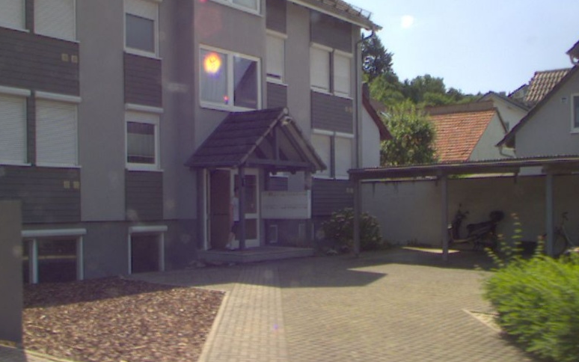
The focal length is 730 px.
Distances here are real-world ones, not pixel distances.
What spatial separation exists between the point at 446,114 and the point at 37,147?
37.9m

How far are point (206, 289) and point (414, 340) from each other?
176 inches

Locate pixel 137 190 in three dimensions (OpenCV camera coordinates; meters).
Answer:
(-3.60, 0.21, 17.09)

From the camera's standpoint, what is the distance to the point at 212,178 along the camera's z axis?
21.2 m

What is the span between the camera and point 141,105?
17.3 metres

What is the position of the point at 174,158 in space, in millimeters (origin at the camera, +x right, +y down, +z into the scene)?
(-2884, -553, 18202)

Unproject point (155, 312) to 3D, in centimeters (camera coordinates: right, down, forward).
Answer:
(-182, 170, 973)

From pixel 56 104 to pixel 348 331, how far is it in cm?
934

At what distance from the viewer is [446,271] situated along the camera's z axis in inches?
641

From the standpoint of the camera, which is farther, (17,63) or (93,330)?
(17,63)

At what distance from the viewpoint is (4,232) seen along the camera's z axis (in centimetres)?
746

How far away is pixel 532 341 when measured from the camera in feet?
24.9

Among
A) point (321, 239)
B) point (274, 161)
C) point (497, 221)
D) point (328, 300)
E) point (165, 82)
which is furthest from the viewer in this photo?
point (321, 239)

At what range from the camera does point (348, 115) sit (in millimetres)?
24941

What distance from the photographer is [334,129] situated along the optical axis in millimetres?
24249

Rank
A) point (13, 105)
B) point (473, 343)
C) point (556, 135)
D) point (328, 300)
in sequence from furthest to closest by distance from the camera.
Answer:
point (556, 135) → point (13, 105) → point (328, 300) → point (473, 343)

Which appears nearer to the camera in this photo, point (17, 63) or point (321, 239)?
point (17, 63)

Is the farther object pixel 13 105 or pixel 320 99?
pixel 320 99

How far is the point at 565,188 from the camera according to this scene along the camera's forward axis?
2145cm

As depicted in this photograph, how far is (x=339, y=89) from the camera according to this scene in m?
24.7

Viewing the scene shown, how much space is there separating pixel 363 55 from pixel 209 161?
1042 centimetres

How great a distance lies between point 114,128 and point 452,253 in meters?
10.7

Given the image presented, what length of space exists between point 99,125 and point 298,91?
7.89 metres
